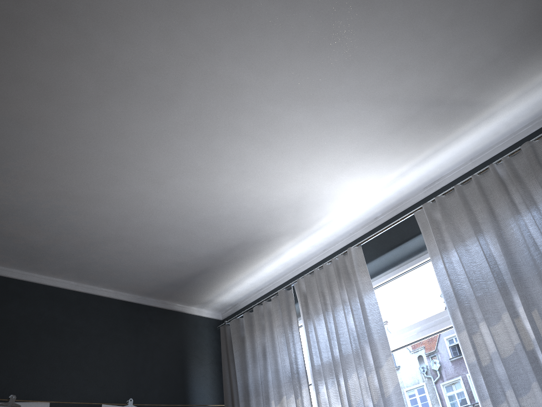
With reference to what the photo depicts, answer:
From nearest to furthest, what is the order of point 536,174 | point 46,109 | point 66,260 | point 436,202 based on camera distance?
1. point 46,109
2. point 536,174
3. point 436,202
4. point 66,260

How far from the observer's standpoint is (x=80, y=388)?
134 inches

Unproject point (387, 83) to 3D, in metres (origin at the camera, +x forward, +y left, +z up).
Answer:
(2.50, -0.59, 0.61)

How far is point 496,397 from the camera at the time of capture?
7.79 ft

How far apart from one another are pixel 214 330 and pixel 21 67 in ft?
9.75

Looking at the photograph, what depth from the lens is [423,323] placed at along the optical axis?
3240 mm

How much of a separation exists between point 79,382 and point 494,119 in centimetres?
320

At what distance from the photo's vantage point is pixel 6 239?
10.4 ft

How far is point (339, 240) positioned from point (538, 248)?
153 centimetres

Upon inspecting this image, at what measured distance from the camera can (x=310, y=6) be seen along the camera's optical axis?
2090 millimetres

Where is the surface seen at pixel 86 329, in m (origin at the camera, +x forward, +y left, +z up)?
(3.66, 1.38, -0.94)

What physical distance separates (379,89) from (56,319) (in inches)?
108

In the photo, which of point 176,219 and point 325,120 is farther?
point 176,219

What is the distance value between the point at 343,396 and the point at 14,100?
2.47 m

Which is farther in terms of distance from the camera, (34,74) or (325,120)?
(325,120)

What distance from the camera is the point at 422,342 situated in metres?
3.23

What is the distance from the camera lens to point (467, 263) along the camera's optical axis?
2.70 meters

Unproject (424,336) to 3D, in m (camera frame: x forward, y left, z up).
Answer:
(3.21, -1.01, -0.87)

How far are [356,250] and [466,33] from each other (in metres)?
1.57

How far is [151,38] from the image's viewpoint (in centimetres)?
211

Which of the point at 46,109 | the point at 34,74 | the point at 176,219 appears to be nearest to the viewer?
the point at 34,74

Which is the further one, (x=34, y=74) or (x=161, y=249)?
(x=161, y=249)

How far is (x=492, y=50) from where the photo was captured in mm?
2417
